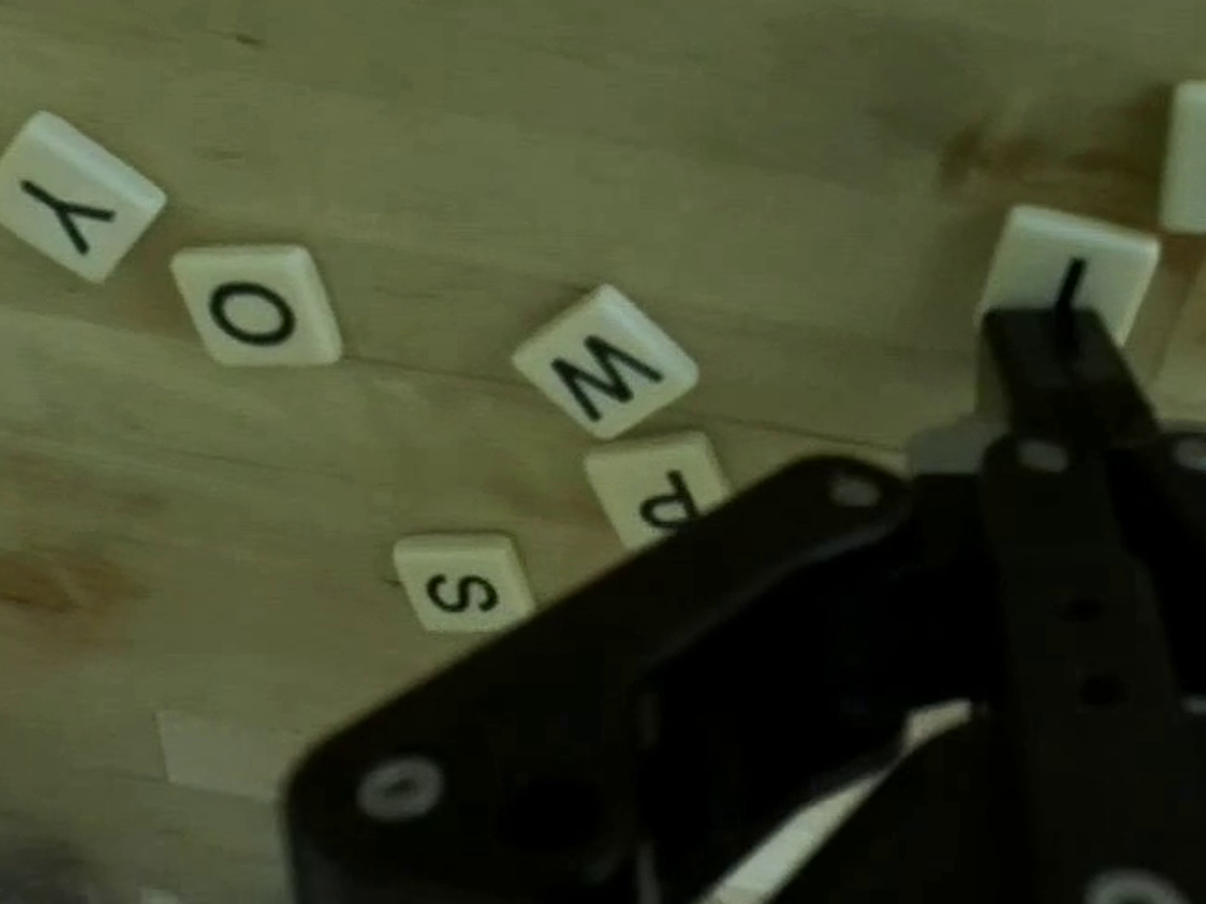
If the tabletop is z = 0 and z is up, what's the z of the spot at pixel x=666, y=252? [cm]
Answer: 0.0 centimeters
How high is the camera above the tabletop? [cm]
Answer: 14.0 centimeters
